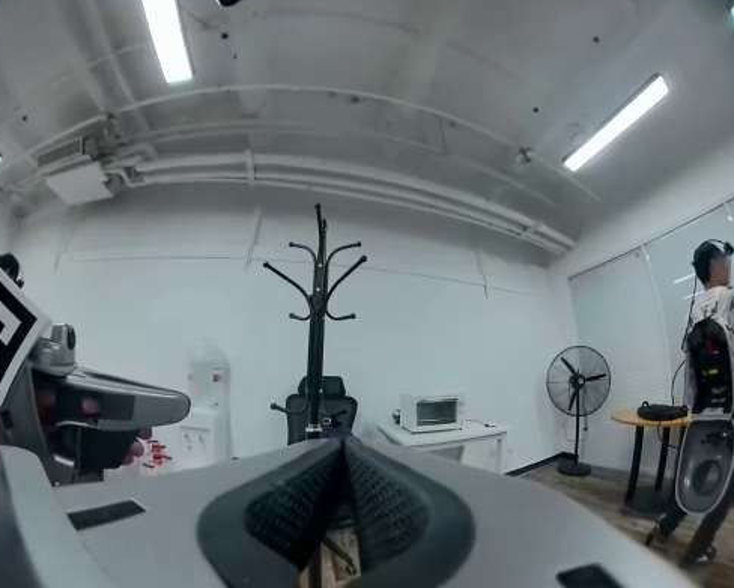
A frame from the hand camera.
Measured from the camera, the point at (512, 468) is 1.86m away.
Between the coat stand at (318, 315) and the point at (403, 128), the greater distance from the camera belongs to the point at (403, 128).
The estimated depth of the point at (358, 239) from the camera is 2.33m.
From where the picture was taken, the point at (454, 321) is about 2.26m away.
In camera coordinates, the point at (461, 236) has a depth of 2.71m.
